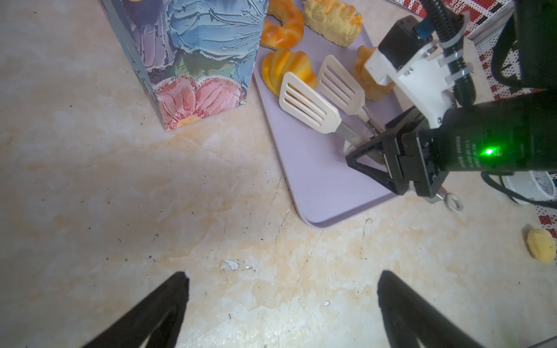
Ranking the croissant located at 283,70 and the bag located at 196,60 by depth, the farther comes out as the croissant.
Relative to the camera, the spot at pixel 300,336 sits at a depth of 22.2 centimeters.
In terms of distance to the camera, between the spot at pixel 394,154 and the spot at pixel 142,309 the larger belongs to the spot at pixel 394,154.
